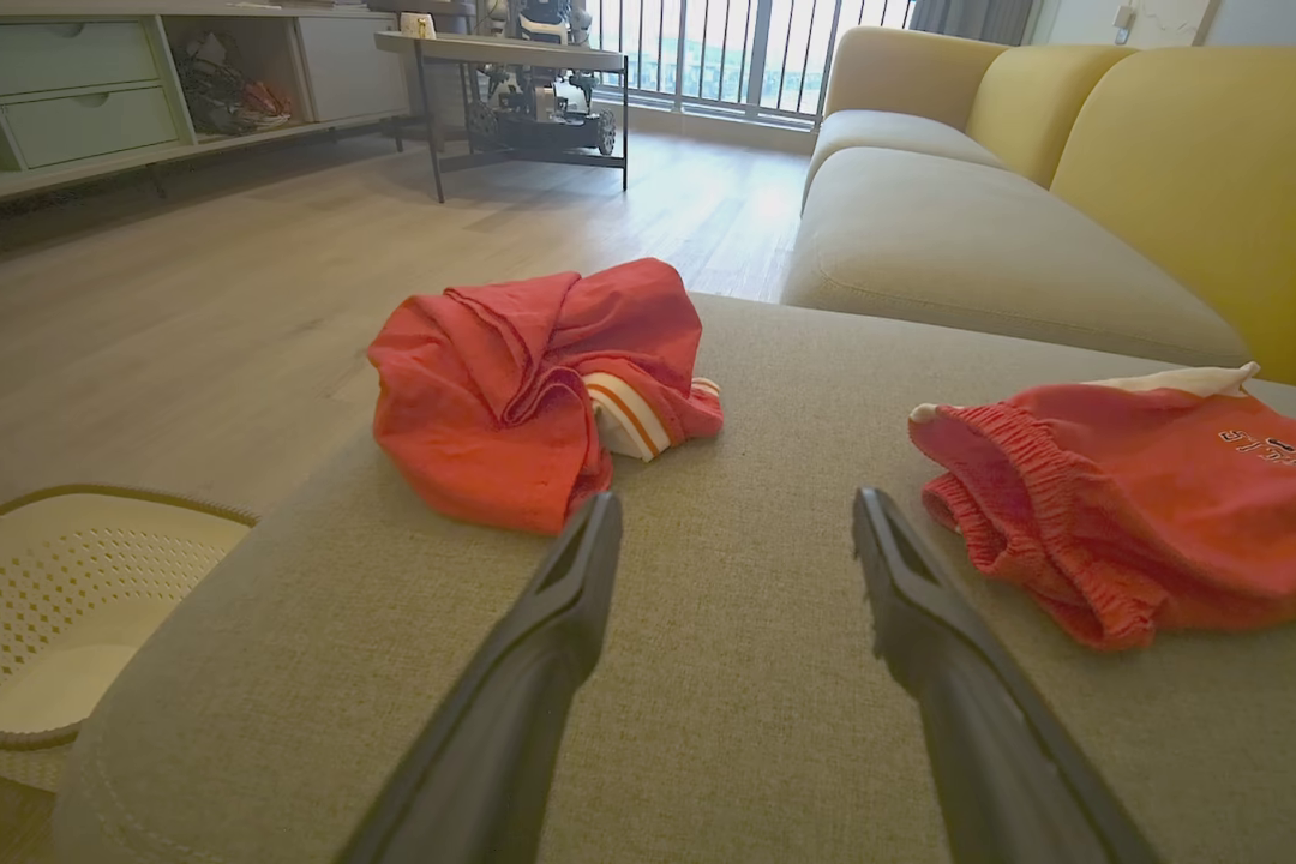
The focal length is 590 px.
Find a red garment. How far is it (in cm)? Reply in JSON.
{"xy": [485, 352], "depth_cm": 29.4}
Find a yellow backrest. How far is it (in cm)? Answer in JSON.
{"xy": [1285, 166], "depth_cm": 71.5}
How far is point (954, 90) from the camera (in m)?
2.31
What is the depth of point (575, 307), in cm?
32.0
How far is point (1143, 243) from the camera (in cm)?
98.8
